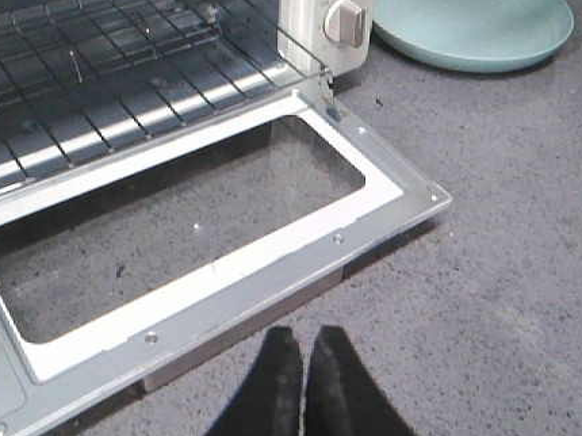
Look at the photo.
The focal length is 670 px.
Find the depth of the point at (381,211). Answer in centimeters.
Around 40.9 cm.
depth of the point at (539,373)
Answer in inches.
The camera is 14.7 in from the point at (539,373).
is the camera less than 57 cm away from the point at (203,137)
Yes
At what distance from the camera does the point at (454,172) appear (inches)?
Looks like 19.3 in.
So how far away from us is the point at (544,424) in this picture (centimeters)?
35.2 cm from the camera.
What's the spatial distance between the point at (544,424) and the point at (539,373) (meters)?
approx 0.031 m
